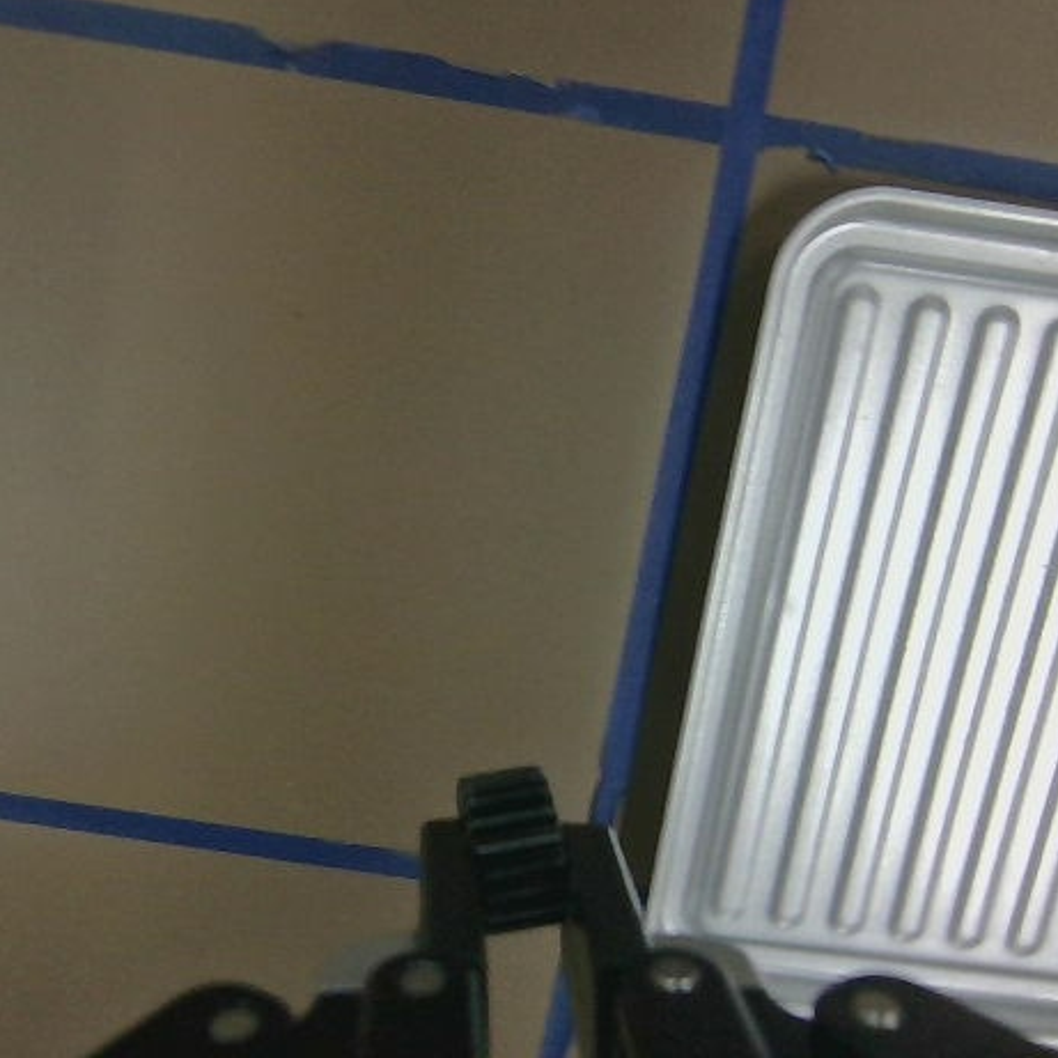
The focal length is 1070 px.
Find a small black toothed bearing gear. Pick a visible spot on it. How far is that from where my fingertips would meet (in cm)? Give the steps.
Where the fingertips would meet: at (516, 891), depth ≈ 16.0 cm
Small black toothed bearing gear: at (508, 811), depth ≈ 15.4 cm
Forward = object depth - fingertip depth = 15.4 - 16.0 = -0.6 cm
Right of the fingertips ≈ -0.2 cm
Down from the fingertips ≈ -1.4 cm
Distance = √(forward² + right² + down²) = √((-0.6)² + (-0.2)² + (-1.4)²) = 1.5 cm
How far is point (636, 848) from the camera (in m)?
0.348
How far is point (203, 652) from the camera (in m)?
0.332
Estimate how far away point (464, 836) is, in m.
0.151
